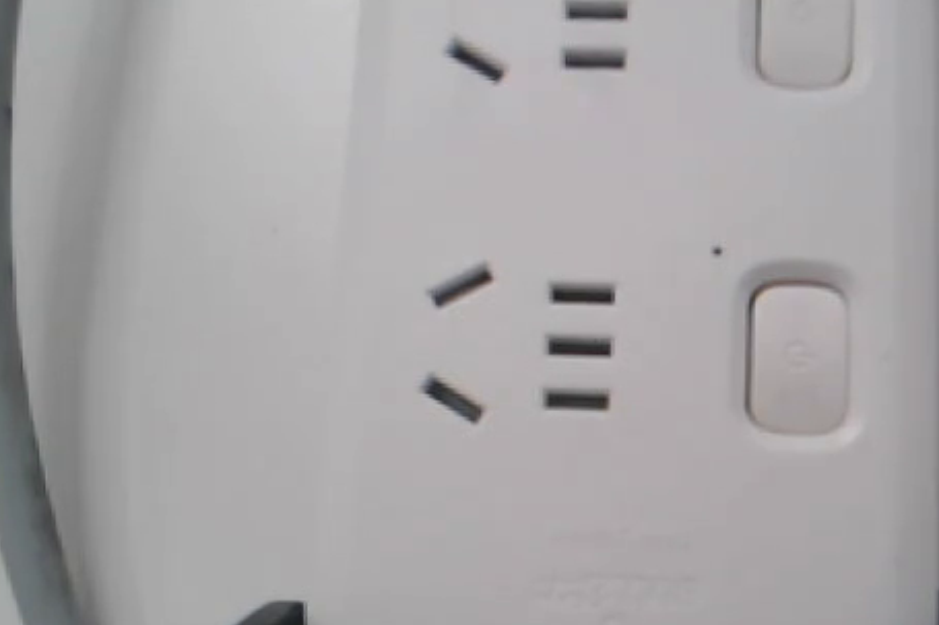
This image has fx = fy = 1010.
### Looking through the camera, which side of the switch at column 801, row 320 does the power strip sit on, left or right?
Left

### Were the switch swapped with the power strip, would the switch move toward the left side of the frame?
Yes

